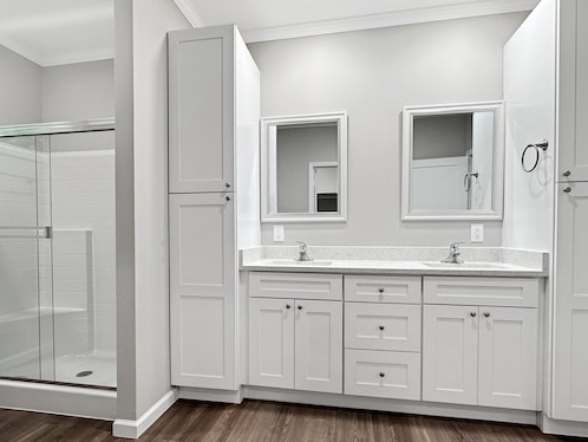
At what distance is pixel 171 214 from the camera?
2180 millimetres

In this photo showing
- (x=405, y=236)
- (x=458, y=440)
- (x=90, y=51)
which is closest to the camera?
(x=458, y=440)

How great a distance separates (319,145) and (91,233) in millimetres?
1800

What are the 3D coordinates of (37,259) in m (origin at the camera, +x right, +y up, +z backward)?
(-1.77, -0.27, -2.31)

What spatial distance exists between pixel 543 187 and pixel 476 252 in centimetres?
66

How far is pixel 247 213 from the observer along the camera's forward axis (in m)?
2.39

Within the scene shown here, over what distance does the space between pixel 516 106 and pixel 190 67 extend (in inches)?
82.9

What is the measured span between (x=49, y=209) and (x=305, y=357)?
6.59ft

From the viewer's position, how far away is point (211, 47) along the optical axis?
2183 millimetres

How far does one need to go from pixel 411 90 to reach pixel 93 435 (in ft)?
9.80

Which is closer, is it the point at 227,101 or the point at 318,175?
the point at 227,101

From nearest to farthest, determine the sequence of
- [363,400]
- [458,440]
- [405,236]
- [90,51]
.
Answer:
[458,440] → [363,400] → [405,236] → [90,51]

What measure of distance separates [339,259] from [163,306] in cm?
129

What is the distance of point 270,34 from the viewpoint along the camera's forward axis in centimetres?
277

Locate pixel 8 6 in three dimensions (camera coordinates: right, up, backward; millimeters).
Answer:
(-2128, 1588, -2602)

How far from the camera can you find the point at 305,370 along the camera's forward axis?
210cm

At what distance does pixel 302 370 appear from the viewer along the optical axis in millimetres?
2105

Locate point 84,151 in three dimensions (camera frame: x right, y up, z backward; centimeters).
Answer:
(-151, 49, -247)

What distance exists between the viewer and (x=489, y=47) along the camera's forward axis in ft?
8.35

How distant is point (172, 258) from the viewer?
7.11 ft

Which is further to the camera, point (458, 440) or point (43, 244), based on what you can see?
point (43, 244)

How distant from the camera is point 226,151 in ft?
7.09

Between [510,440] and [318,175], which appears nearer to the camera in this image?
[510,440]
